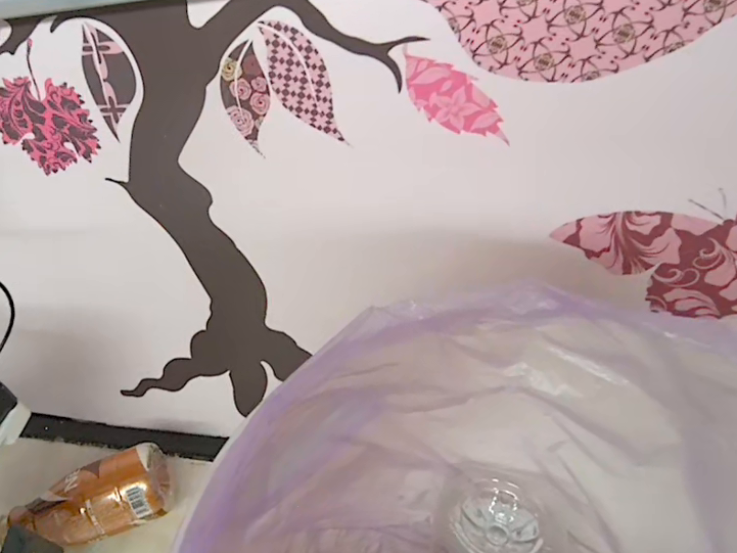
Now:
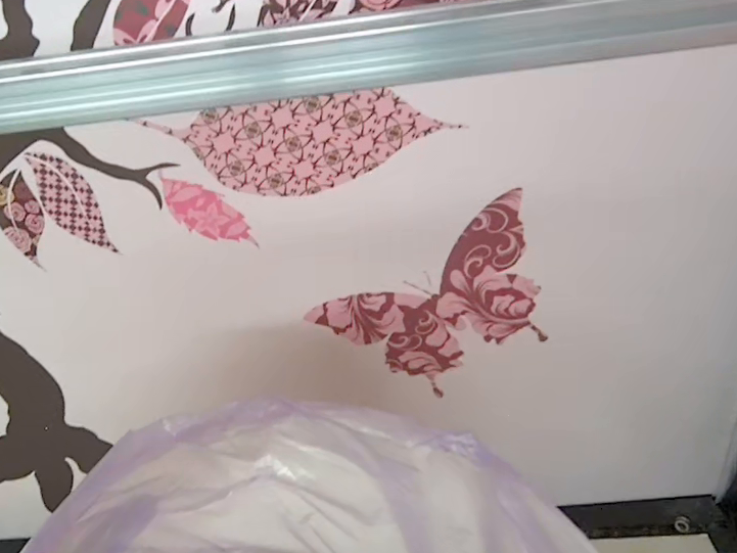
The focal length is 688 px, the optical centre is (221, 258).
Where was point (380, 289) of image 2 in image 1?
[655, 208]
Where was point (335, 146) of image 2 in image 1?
[630, 18]
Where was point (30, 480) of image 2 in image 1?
[223, 379]
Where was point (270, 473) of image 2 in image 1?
[521, 385]
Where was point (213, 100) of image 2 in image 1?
out of view
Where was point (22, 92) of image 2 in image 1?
out of view
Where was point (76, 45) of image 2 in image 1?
out of view
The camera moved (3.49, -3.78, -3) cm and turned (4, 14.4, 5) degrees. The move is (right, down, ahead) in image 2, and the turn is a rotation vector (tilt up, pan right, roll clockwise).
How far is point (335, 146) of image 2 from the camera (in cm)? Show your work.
Same point in image 1: (630, 18)
Lens distortion: small, but non-square pixels can throw off triangulation
Estimated depth: about 44.1 cm
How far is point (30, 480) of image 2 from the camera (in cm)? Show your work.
Same point in image 1: (223, 379)
Lens distortion: small, but non-square pixels can throw off triangulation
Estimated depth: about 63.8 cm
